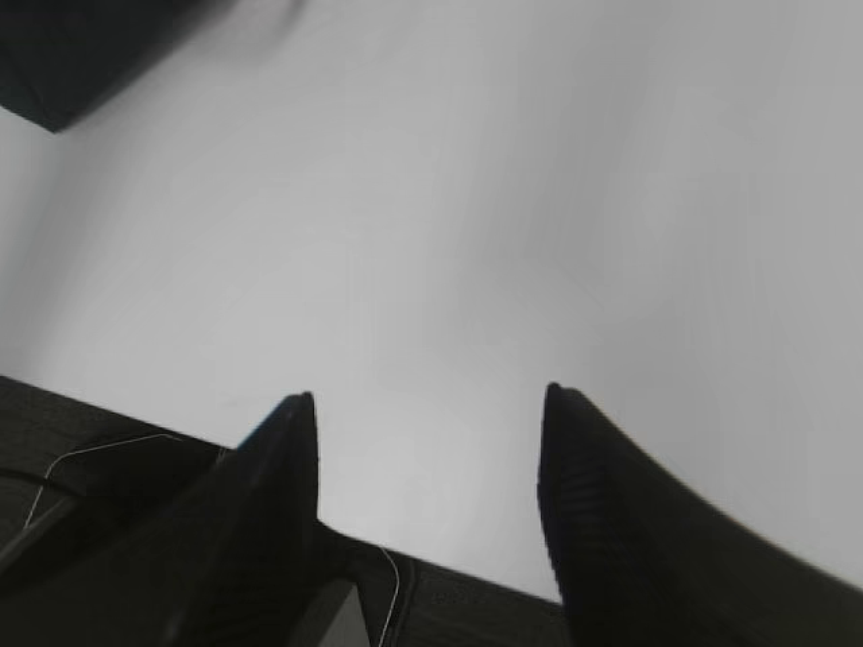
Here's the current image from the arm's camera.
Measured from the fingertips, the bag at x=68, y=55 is 13 inches away.
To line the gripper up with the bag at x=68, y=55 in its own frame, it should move 7 inches left and 2 inches up.
